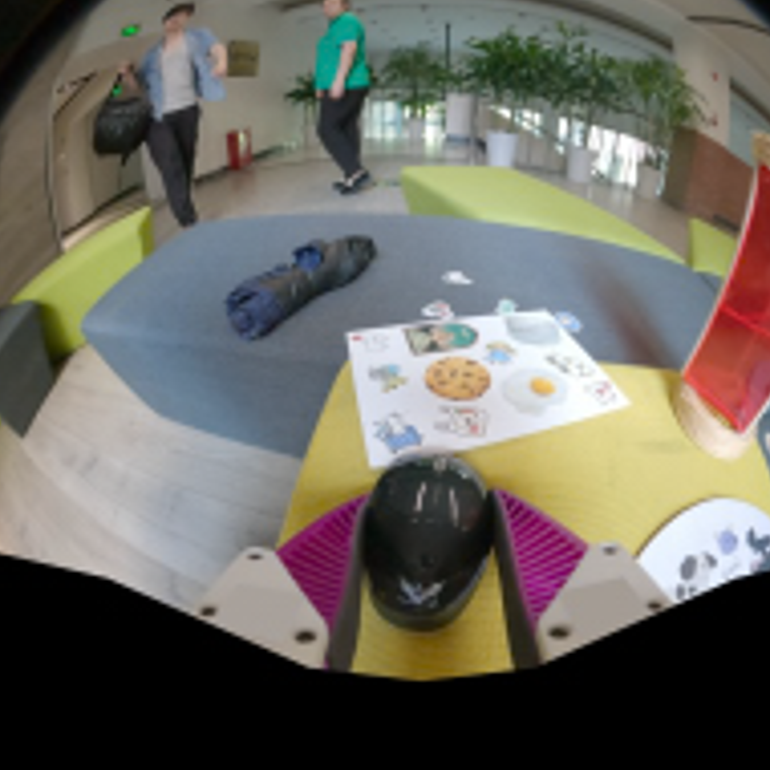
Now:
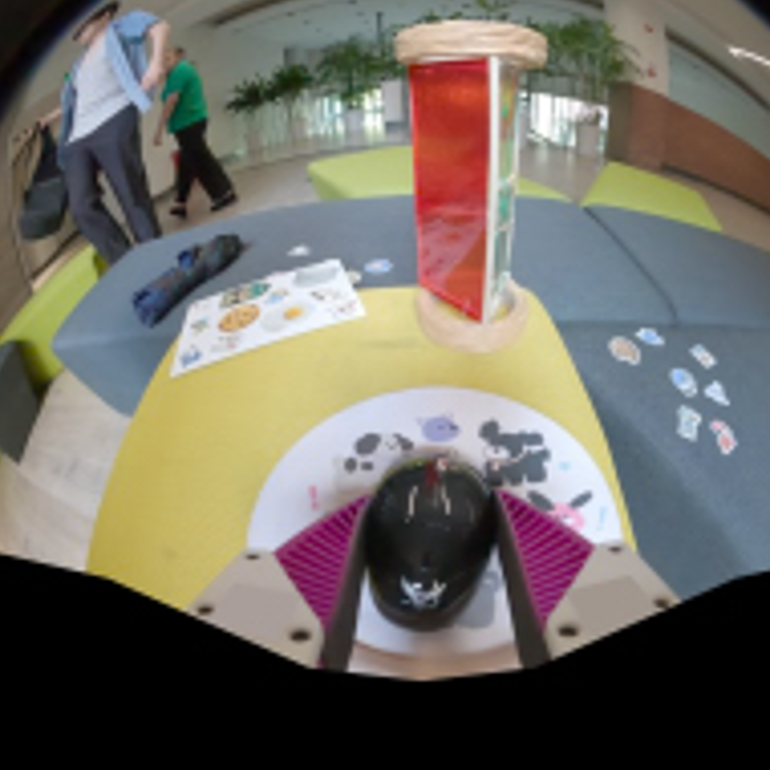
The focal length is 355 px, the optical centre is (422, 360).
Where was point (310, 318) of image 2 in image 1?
[568, 399]
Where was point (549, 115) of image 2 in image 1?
[611, 151]
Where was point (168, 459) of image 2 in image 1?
hidden
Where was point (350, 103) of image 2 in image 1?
[414, 111]
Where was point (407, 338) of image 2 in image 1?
[677, 440]
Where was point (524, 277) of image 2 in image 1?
hidden
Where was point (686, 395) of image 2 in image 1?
out of view
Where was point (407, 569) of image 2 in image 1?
on the gripper
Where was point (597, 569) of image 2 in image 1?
on the gripper
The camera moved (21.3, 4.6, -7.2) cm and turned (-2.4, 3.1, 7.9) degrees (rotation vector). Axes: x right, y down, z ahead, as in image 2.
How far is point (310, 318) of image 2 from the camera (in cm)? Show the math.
In image 1: (568, 399)
Lens distortion: too large to triangulate
Depth ≈ 33.7 cm
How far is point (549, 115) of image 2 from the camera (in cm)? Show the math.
In image 1: (611, 151)
Lens distortion: too large to triangulate
Depth ≈ 355.1 cm
